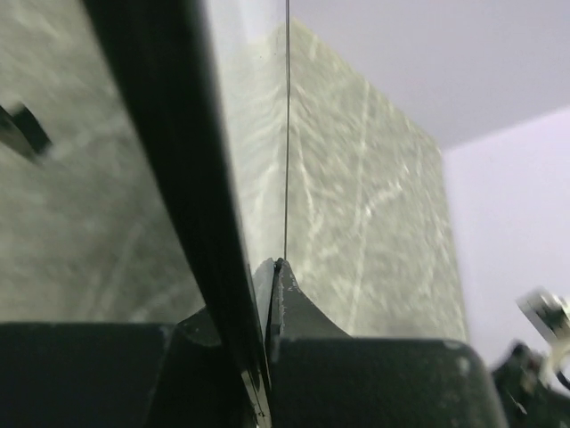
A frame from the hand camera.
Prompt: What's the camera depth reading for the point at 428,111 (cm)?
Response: Close to 75.6 centimeters.

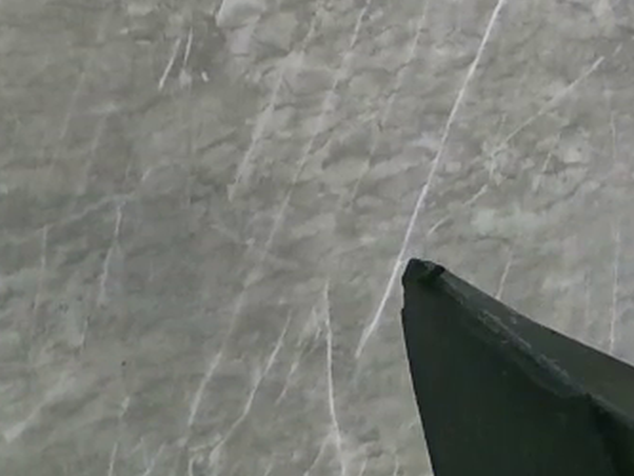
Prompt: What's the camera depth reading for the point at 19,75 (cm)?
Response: Close to 29.7 centimeters.

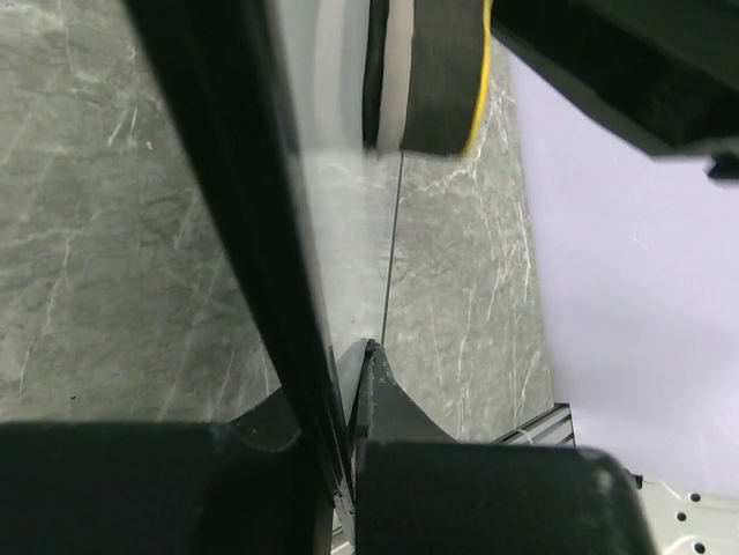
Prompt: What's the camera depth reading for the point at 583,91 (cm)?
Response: Close to 10.0 centimeters.

